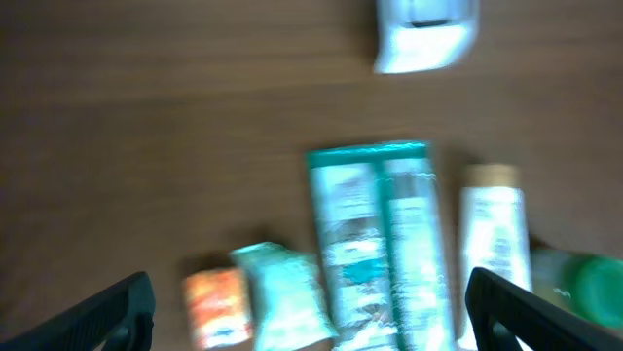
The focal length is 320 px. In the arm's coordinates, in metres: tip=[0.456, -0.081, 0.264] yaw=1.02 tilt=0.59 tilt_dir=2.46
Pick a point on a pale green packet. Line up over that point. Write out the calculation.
Pale green packet: pixel (293, 326)
Spot straight below the gripper: (290, 235)
Error right in the image ≈ 0.005 m
Error up in the image ≈ -0.088 m
Image right, in the arm's axes = (cos(yaw), sin(yaw)) = (cos(1.02), sin(1.02)) = (0.523, 0.852)
Image up, in the arm's axes = (-sin(yaw), cos(yaw)) = (-0.852, 0.523)
Move = error right · image right + error up · image up = 0.005 · (0.523, 0.852) + (-0.088) · (-0.852, 0.523) = (0.078, -0.042) m
Goal = tip + move = (0.456, -0.081) + (0.078, -0.042) = (0.534, -0.123) m
Length of the move = √(0.078² + (-0.042)²) = 0.089 m
Lined up already (within 0.02 m)? 0.089 ≥ 0.02, so no
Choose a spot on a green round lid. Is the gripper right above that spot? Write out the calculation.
Green round lid: pixel (598, 287)
Spot straight below the gripper: (290, 235)
Error right in the image ≈ 0.295 m
Error up in the image ≈ -0.043 m
Image right, in the arm's axes = (cos(yaw), sin(yaw)) = (cos(1.02), sin(1.02)) = (0.523, 0.852)
Image up, in the arm's axes = (-sin(yaw), cos(yaw)) = (-0.852, 0.523)
Move = error right · image right + error up · image up = 0.295 · (0.523, 0.852) + (-0.043) · (-0.852, 0.523) = (0.191, 0.229) m
Goal = tip + move = (0.456, -0.081) + (0.191, 0.229) = (0.647, 0.148) m
Length of the move = √(0.191² + 0.229²) = 0.298 m
Lined up (within 0.02 m)? 0.298 ≥ 0.02, so no
